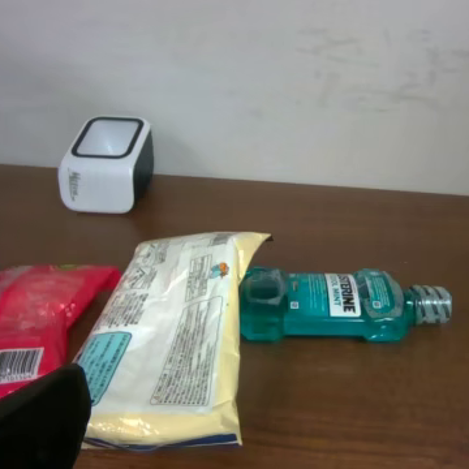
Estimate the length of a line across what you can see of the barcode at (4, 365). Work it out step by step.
Actual span ≈ 2.1 cm
Edge pixels: (3, 350), (7, 382)
Span in pixels = sqrt((7 - 3)^2 + (382 - 350)^2) = 32 px
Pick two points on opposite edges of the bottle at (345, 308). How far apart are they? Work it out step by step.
Actual span ≈ 5.1 cm
Edge pixels: (345, 275), (345, 335)
Span in pixels = 335 - 275 = 60 px
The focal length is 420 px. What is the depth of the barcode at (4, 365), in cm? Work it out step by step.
Distance = focal length * actual span / span in pixels = 420 * 2.1 / 32 = 27.6 cm
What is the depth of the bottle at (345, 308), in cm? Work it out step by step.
Distance = focal length * actual span / span in pixels = 420 * 5.1 / 60 = 35.7 cm
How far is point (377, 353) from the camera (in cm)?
33.6
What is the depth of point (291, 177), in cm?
63.0
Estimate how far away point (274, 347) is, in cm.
33.7
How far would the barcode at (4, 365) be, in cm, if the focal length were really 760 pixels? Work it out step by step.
Distance = focal length * actual span / span in pixels = 760 * 2.1 / 32 = 49.9 cm
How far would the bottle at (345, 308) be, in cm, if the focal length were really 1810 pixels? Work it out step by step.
Distance = focal length * actual span / span in pixels = 1810 * 5.1 / 60 = 153.8 cm
